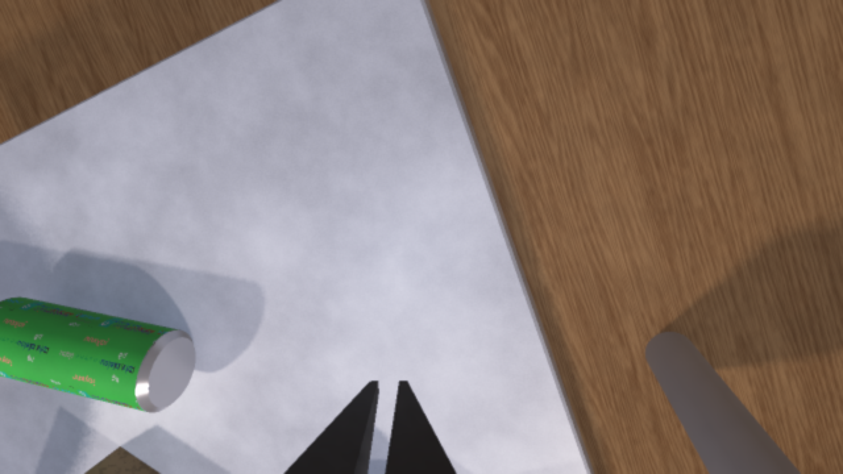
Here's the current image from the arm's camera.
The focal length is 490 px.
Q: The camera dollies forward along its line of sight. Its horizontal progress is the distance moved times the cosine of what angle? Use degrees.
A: 74 degrees
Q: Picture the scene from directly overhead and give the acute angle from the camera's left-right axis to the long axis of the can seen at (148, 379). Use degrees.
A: 7 degrees
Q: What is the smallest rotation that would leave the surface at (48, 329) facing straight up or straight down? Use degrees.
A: 52 degrees
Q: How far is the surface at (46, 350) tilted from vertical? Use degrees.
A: 65 degrees
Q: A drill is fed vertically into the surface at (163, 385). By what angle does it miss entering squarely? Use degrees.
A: 90 degrees
